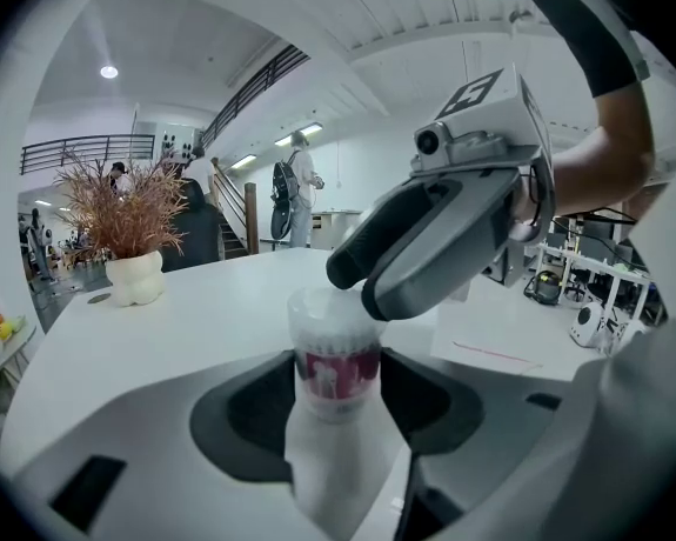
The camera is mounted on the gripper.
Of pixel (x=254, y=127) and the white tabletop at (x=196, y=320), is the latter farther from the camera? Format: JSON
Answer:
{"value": false}
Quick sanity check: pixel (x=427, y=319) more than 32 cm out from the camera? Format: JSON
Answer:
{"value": false}
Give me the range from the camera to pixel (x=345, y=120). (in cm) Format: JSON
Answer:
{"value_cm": 262.8}
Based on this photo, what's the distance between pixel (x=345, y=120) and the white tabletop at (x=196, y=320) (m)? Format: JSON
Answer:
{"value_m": 3.710}
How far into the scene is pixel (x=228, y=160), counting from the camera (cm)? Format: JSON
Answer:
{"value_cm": 404.4}
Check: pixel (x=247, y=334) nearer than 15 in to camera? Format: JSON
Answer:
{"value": true}
